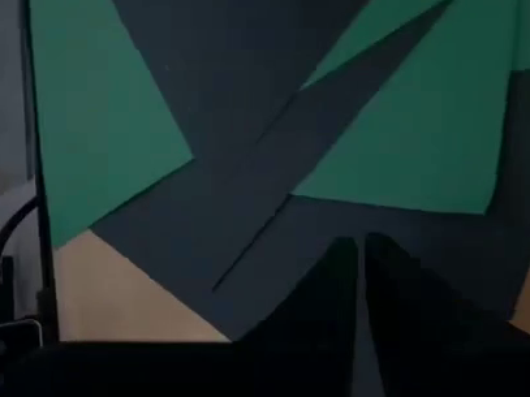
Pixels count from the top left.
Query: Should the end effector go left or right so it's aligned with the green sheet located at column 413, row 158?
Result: Right
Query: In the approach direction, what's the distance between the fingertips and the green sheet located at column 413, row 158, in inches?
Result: 1.1 inches
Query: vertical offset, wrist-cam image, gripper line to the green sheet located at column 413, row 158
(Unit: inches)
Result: Up by 0.7 inches
